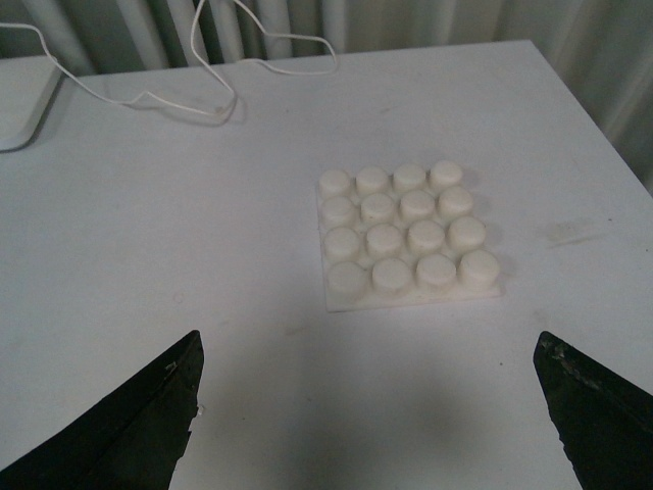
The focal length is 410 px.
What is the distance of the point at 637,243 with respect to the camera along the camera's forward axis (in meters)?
0.323

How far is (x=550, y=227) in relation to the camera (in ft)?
1.099

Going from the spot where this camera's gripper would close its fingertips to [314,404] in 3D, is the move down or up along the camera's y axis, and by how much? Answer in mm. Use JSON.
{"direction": "down", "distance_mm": 75}

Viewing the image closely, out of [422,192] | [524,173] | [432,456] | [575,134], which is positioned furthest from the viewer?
[575,134]

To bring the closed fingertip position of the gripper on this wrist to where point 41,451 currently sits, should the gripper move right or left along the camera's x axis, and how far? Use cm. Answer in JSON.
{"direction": "left", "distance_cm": 5.1}

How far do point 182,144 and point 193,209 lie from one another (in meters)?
0.094

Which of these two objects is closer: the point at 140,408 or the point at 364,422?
the point at 140,408

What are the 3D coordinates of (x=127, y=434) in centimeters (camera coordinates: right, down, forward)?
(-3.3, 3.1, 6.7)

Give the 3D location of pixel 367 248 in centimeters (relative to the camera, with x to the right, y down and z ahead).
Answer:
(3.2, -0.1, 32.2)

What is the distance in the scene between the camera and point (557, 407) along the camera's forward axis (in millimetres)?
90

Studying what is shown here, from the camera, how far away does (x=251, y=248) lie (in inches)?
13.00

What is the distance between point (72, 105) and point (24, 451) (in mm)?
373

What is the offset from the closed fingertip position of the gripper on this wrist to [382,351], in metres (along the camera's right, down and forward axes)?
(0.030, 0.046, 0.175)

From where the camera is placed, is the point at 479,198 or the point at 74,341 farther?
the point at 479,198

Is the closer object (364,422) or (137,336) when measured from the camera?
(364,422)

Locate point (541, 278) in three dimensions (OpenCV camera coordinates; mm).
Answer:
(162, 21, 306)

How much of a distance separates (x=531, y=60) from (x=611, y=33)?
0.146m

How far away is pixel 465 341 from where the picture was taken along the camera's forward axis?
27.8cm

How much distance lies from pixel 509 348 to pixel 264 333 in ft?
0.551

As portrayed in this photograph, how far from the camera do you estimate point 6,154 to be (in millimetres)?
409

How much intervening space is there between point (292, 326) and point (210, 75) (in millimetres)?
351

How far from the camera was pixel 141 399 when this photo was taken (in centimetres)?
7.3

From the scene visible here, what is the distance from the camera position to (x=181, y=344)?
0.299 feet

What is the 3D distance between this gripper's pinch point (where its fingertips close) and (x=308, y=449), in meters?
0.170

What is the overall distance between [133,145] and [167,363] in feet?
1.280

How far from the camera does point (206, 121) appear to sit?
1.418 ft

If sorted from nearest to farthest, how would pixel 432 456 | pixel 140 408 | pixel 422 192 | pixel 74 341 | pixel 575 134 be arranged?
pixel 140 408 < pixel 432 456 < pixel 74 341 < pixel 422 192 < pixel 575 134
